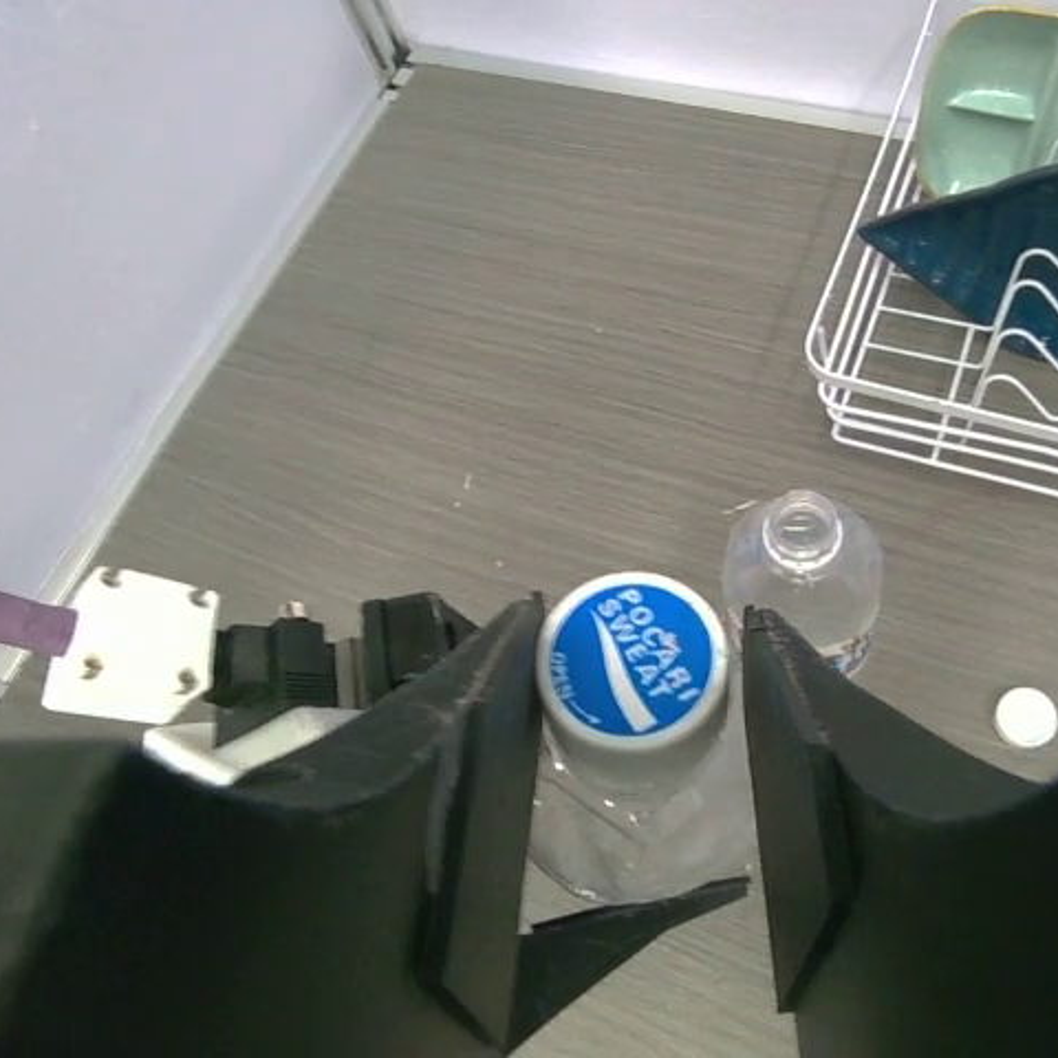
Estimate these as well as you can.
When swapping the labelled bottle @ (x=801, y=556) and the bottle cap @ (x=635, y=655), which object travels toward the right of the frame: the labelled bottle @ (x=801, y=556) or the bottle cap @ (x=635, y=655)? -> the bottle cap
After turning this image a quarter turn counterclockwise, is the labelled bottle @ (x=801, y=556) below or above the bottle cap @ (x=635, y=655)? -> above
